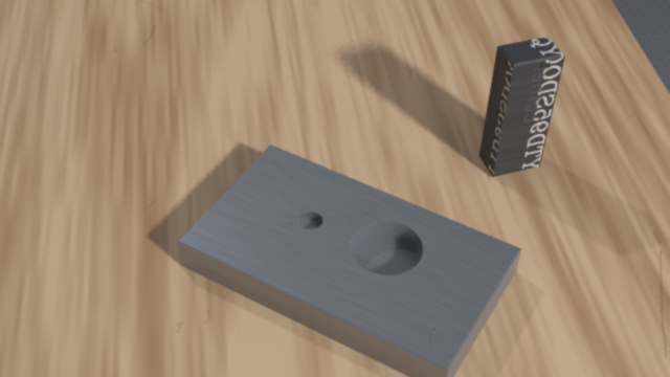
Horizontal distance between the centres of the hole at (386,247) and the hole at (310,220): 2.9 centimeters
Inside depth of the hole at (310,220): 0.4 centimeters
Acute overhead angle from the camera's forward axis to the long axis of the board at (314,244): 61°
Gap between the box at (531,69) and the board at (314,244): 4.0 centimeters
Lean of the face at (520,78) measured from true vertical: 0°
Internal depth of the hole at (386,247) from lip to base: 0.8 centimeters
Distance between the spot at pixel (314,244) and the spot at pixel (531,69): 9.8 centimeters
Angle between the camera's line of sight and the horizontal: 44°
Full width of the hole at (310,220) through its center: 0.9 centimeters
